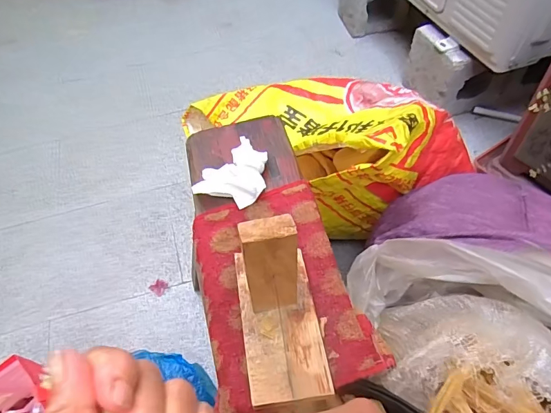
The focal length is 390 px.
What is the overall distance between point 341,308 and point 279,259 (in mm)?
118

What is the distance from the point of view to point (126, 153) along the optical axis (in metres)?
1.153

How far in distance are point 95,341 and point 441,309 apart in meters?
0.692

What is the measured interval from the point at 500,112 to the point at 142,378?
47.64 inches

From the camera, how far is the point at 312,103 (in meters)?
0.768

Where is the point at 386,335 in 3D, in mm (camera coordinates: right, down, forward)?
(134, 157, 490)

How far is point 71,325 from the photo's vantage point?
835 millimetres

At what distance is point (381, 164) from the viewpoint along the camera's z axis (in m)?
0.519

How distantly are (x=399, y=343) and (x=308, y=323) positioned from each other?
16.7cm

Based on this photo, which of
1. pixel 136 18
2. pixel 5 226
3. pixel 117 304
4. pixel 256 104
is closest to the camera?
pixel 256 104

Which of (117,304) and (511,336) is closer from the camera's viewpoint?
(511,336)

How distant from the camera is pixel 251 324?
0.374 meters

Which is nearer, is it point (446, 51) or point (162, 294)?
point (162, 294)

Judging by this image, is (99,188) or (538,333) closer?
(538,333)

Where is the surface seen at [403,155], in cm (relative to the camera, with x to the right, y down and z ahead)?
(19.5, -7.8, 62.4)

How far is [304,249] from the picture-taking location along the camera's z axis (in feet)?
1.443

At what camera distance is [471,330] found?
15.34 inches

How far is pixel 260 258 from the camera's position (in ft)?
1.016

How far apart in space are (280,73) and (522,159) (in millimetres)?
721

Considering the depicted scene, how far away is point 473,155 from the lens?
110.0cm

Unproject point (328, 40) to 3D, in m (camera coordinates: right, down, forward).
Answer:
(0.185, -0.595, 1.431)

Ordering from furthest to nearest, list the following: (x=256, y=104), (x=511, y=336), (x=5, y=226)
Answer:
(x=5, y=226) > (x=256, y=104) > (x=511, y=336)

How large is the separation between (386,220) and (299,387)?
1.203ft
